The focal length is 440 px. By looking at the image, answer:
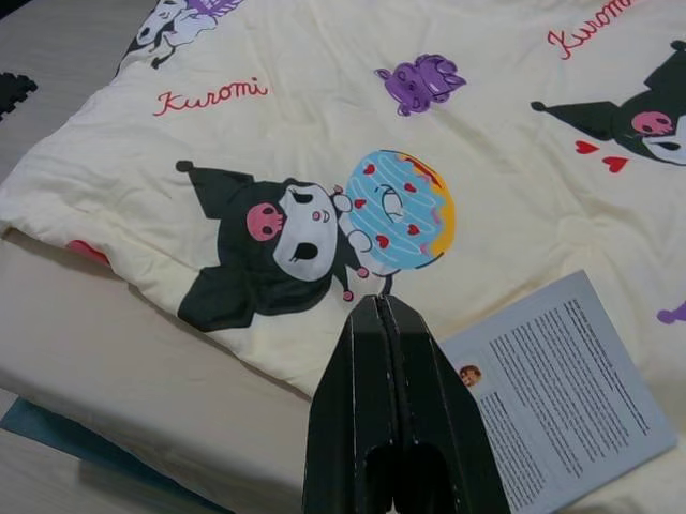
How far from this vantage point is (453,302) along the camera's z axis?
38.0 centimetres

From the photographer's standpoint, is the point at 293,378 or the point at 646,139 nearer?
the point at 293,378

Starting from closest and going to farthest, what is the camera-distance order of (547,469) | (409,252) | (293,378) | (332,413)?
(332,413) → (547,469) → (293,378) → (409,252)

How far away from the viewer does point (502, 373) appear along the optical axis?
0.326 meters

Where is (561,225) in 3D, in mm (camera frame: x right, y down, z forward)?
(204, -29, 416)

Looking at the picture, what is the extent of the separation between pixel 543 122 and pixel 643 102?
0.379 ft

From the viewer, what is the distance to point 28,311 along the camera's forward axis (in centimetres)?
44.2

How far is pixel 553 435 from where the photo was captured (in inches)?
12.55

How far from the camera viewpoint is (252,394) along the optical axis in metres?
0.384

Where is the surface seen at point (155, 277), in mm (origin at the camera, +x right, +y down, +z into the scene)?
(-174, 20, 410)

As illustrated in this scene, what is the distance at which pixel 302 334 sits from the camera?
0.387 metres

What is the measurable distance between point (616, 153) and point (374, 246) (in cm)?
27.2

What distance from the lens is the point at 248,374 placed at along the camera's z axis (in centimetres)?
39.2

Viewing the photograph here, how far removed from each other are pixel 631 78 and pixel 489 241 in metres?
0.294

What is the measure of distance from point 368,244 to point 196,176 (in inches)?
7.55

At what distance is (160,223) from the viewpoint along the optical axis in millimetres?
432
